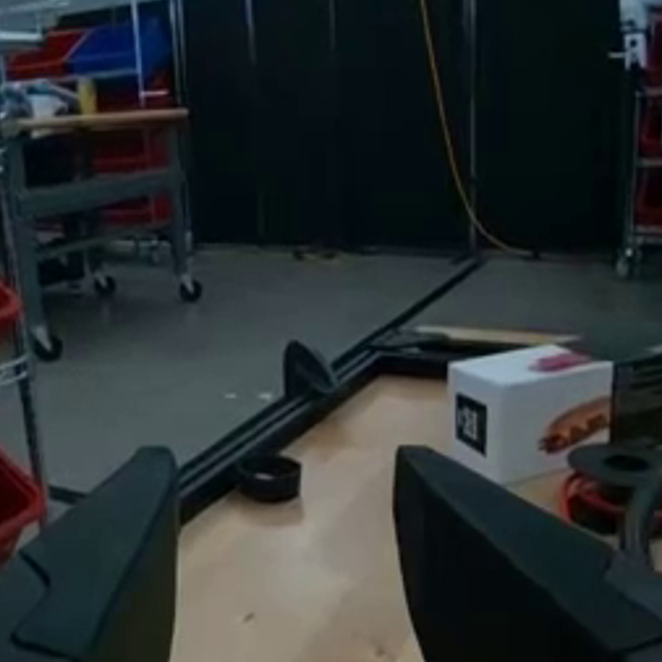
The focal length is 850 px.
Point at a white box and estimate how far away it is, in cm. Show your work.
Pixel: (532, 399)
Edges: (453, 414), (610, 414)
Apparent span = 610 - 453 = 157 px
True span ≈ 10.6 cm
Depth = focal length * true span / apparent span = 850 * 10.6 / 157 = 57.4 cm
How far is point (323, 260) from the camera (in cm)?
488.1
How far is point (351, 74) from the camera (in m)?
4.567
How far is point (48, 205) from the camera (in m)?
3.539
